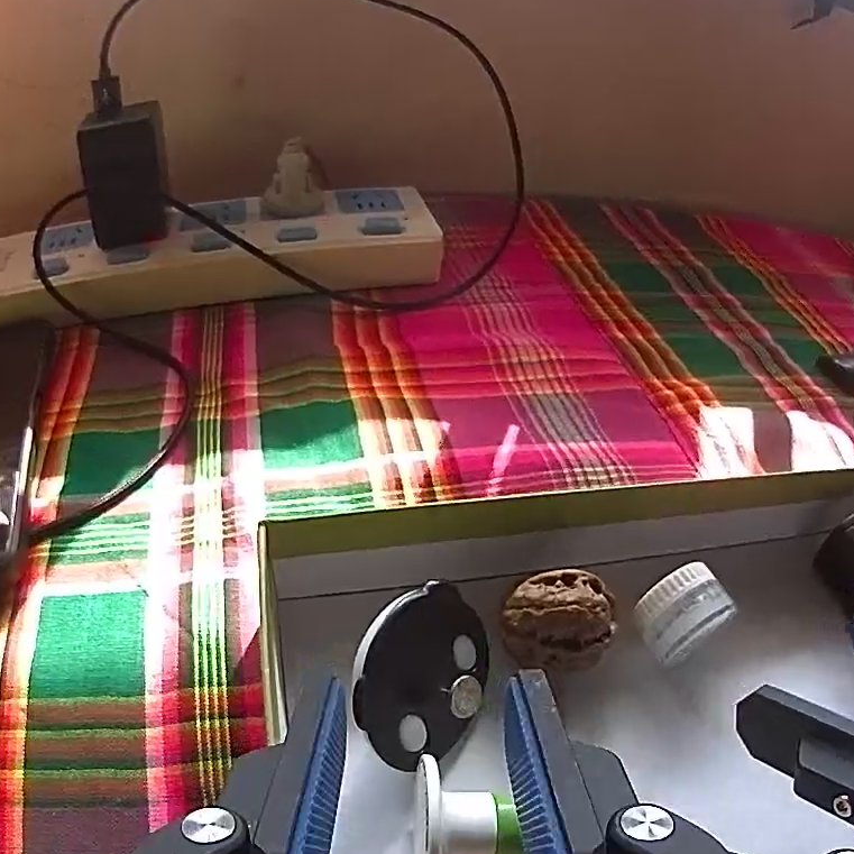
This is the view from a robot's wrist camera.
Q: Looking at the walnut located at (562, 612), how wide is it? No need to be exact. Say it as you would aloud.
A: three centimetres
